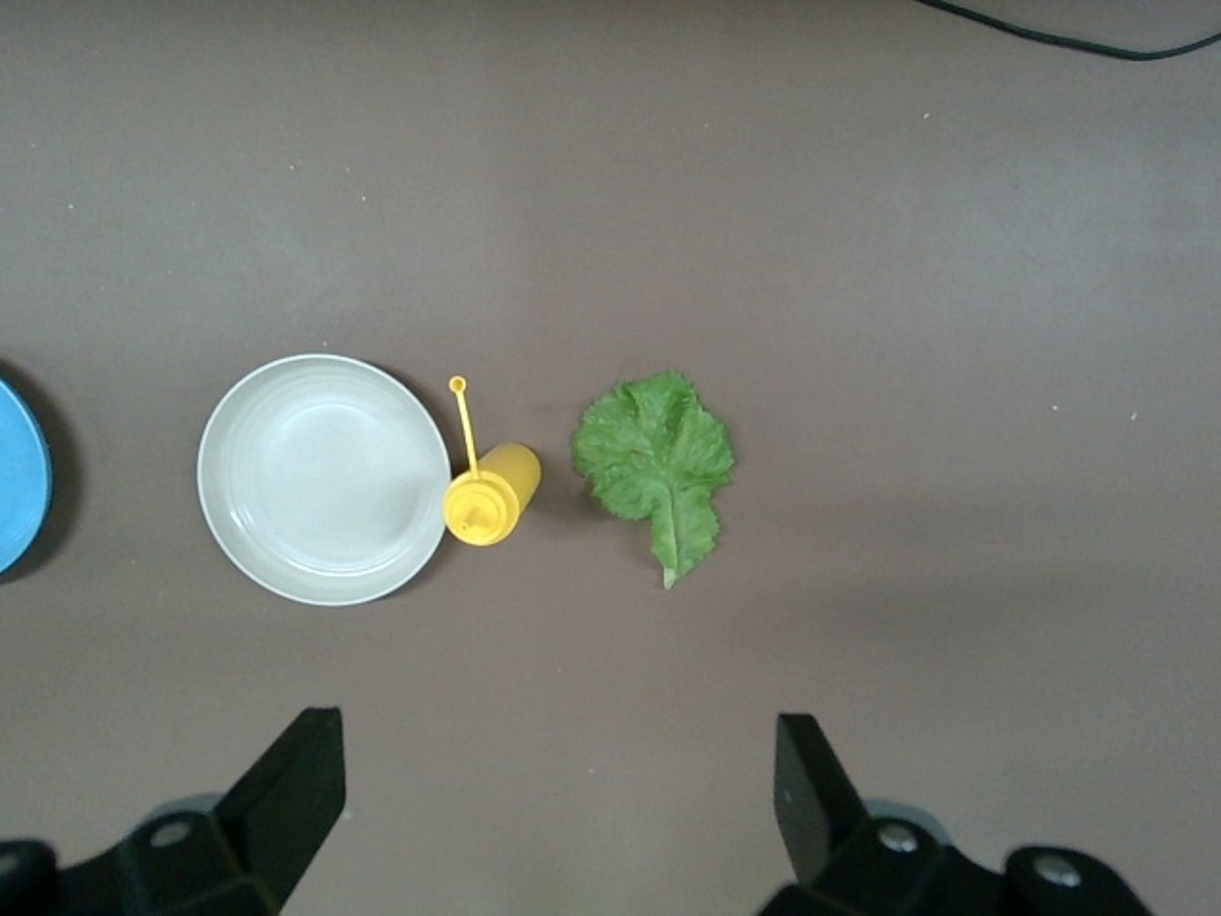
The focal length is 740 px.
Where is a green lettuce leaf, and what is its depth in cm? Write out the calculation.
Location: (651, 453)
Edge pixels: (607, 394), (717, 534)
Apparent size = sqrt((717 - 607)^2 + (534 - 394)^2) = 178 px
Real size ≈ 14.0 cm
Depth = focal length * real size / apparent size = 740 * 14.0 / 178 = 58.2 cm
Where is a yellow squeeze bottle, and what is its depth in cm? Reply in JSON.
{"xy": [485, 497], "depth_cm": 44.1}
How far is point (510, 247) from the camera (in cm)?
56.5
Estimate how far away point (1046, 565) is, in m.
0.603
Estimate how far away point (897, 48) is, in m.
0.542
